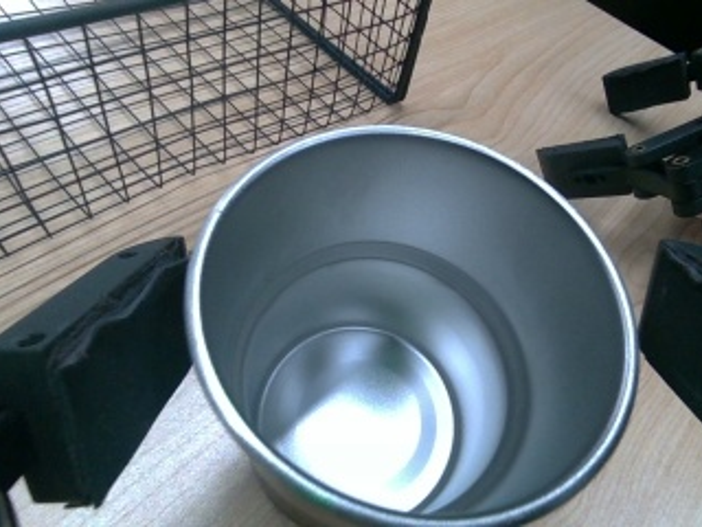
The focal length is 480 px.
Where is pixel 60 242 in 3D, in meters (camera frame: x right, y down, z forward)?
(-0.102, -0.007, 0.175)

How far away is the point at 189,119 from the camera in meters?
0.22

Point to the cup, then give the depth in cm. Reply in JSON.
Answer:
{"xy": [406, 330], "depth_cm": 14.3}

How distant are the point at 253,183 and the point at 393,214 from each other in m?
0.04

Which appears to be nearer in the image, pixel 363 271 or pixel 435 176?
pixel 435 176

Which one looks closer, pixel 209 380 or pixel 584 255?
pixel 209 380

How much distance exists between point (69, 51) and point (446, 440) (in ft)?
0.78

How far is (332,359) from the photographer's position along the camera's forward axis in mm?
143

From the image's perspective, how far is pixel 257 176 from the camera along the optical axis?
0.09 metres

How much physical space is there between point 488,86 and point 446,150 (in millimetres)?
183

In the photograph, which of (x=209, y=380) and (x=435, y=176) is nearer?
(x=209, y=380)

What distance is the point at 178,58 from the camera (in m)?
0.24

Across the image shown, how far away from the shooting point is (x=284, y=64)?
24.7 cm

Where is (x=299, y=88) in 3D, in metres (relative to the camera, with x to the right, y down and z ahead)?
(-0.025, -0.087, 0.240)

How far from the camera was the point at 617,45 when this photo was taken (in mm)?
311

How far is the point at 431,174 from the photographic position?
0.11 meters

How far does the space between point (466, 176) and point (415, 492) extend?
0.08 metres

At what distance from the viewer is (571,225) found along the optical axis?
9.5 cm

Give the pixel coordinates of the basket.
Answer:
(143, 88)
